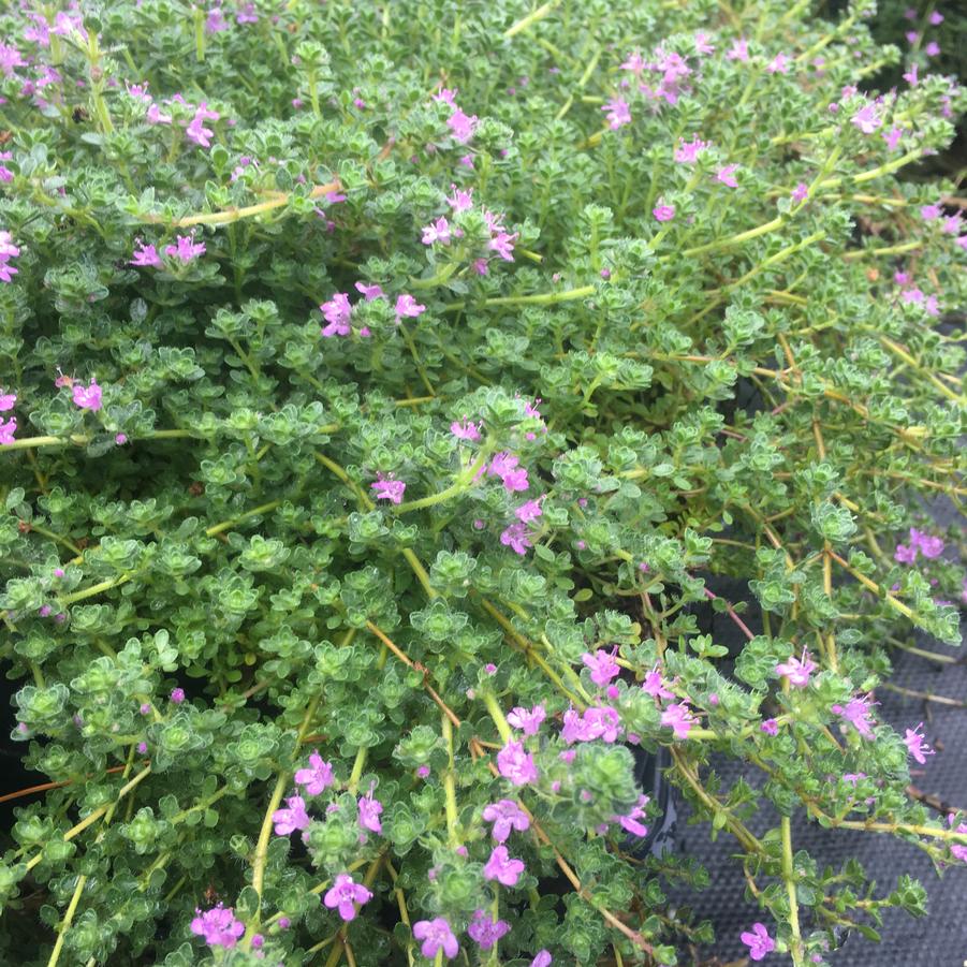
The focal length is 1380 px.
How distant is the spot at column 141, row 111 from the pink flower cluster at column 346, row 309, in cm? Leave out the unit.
5

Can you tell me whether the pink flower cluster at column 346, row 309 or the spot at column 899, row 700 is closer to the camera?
pink flower cluster at column 346, row 309

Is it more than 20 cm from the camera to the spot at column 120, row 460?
Yes

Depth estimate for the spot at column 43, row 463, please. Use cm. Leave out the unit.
26

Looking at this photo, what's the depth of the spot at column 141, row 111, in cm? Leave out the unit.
27

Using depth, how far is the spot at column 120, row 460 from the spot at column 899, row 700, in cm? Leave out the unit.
20

